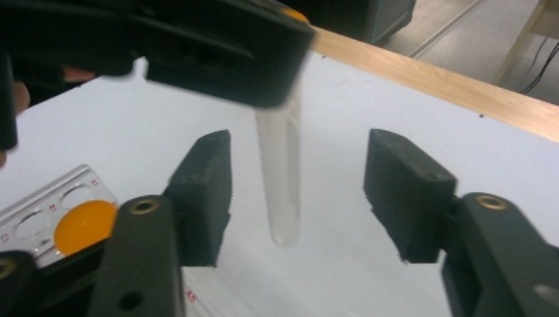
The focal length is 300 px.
Input: Between the spot at pixel <258, 236> and the spot at pixel <403, 61>, which is at greater depth?
Output: The spot at pixel <403, 61>.
Input: Camera distance of the spot at pixel <435, 96>?
Output: 370 mm.
Input: How far does the camera sit from the spot at pixel <230, 266>?
Output: 211 mm.
Input: Is the spot at pixel <414, 22> nearer the camera than the spot at pixel <328, 25> is? True or false?
Output: False.
Input: What's the z-distance of the spot at pixel <454, 41> from the camera?
Output: 1809 mm.
